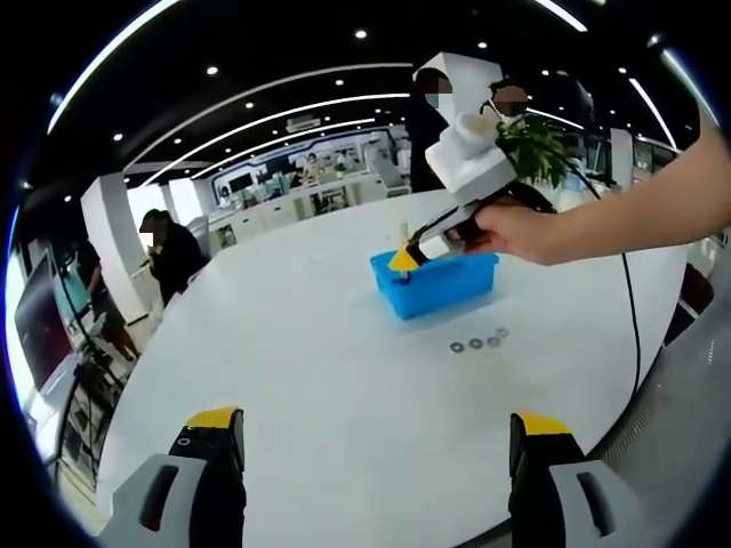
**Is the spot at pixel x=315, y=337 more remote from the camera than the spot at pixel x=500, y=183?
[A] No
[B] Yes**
[B]

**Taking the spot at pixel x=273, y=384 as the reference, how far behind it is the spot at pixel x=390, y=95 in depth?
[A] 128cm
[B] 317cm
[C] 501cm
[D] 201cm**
[B]

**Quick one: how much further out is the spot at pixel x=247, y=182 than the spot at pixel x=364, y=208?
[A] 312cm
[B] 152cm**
[A]

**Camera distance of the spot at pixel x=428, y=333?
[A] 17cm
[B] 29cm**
[B]

